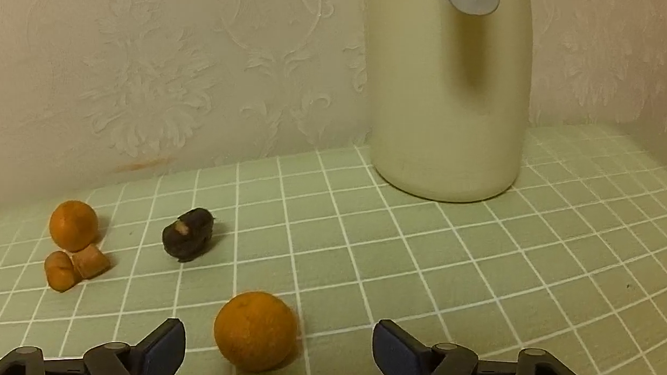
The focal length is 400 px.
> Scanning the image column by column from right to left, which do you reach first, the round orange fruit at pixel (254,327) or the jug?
the jug
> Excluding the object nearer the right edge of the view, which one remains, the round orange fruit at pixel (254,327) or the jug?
the round orange fruit
